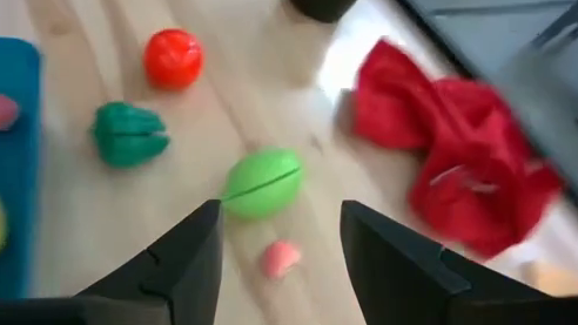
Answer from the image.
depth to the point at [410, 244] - 8cm
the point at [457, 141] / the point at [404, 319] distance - 34cm
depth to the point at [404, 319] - 8cm
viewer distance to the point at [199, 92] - 36cm
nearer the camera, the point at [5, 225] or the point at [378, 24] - the point at [5, 225]
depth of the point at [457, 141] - 38cm
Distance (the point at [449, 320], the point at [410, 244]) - 2cm
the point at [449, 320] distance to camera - 6cm
